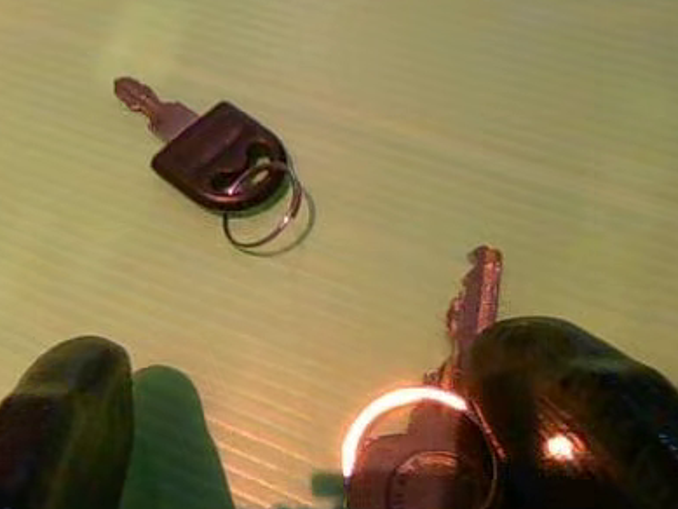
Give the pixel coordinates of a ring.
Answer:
[427, 478]

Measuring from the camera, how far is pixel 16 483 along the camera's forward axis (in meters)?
0.062

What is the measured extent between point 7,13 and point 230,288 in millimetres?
91

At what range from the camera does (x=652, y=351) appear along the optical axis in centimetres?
11.3

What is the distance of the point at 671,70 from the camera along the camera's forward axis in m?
0.139

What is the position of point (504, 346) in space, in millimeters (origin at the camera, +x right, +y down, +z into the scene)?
(22, 12, 96)

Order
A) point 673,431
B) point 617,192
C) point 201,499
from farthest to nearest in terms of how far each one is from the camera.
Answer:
1. point 617,192
2. point 201,499
3. point 673,431

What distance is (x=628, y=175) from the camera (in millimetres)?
128

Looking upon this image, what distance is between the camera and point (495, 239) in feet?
0.403

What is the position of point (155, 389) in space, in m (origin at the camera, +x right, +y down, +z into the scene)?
(-0.031, 0.023, 0.114)

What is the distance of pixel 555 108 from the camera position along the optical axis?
136 millimetres

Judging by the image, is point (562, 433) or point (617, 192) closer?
point (562, 433)

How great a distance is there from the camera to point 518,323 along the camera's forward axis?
0.100 metres

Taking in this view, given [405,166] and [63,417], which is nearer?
[63,417]

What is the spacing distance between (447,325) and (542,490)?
3.4cm

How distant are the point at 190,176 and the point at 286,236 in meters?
0.021

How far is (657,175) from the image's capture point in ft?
0.420

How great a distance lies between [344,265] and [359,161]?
22mm
